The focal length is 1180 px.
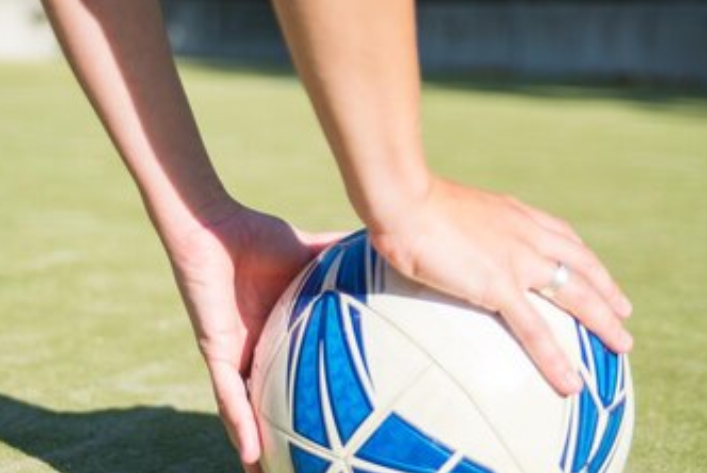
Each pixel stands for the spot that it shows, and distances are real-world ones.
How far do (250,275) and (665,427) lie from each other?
1.32 metres

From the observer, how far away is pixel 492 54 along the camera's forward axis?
73.9 ft

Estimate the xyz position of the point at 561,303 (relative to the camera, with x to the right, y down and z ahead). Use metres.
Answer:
(0.32, 0.10, 1.82)

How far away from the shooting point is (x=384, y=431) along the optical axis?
5.91 feet

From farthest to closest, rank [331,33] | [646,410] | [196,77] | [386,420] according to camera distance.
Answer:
[196,77] > [646,410] > [386,420] > [331,33]

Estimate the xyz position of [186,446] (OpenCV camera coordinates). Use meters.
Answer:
(-0.37, 0.47, 2.59)

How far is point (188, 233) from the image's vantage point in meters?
1.97

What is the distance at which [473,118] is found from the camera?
465 inches

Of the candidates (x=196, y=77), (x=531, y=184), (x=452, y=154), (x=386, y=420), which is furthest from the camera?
(x=196, y=77)

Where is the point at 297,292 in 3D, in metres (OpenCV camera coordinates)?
(-0.10, 0.10, 1.99)

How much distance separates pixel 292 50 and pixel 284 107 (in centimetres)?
1136

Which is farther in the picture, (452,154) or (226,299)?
(452,154)

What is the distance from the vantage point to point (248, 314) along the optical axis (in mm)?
2087

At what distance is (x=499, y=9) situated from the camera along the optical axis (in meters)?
22.3

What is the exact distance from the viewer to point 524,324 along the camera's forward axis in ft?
5.68

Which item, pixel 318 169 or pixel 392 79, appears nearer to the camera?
pixel 392 79

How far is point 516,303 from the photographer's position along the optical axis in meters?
1.71

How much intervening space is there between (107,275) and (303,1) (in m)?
3.03

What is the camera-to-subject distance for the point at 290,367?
1885mm

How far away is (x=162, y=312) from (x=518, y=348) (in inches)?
89.0

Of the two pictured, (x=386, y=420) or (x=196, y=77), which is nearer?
(x=386, y=420)

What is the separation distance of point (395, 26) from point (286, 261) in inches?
28.0

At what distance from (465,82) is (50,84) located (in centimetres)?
672
